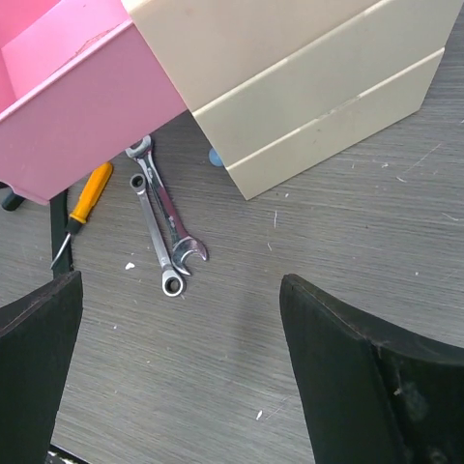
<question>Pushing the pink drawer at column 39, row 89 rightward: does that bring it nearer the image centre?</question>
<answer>yes</answer>
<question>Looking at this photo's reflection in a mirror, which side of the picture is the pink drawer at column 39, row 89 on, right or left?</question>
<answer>right</answer>
